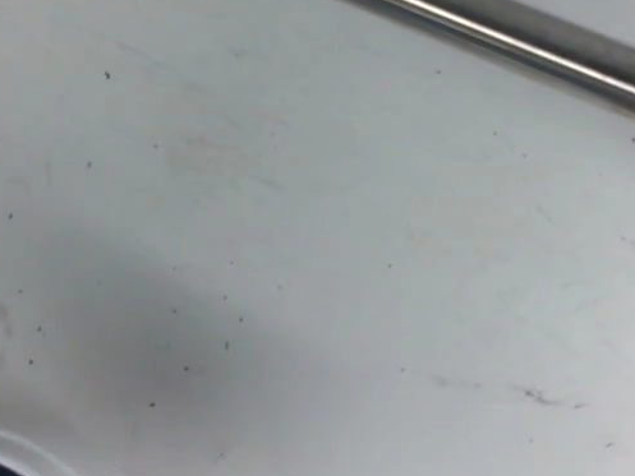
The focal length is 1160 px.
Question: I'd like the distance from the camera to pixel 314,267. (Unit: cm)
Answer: 27.0

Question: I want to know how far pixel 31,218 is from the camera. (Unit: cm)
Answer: 28.9

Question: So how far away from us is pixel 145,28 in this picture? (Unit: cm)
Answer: 29.3

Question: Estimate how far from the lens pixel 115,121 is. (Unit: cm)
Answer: 28.9

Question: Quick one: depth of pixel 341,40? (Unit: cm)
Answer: 28.0

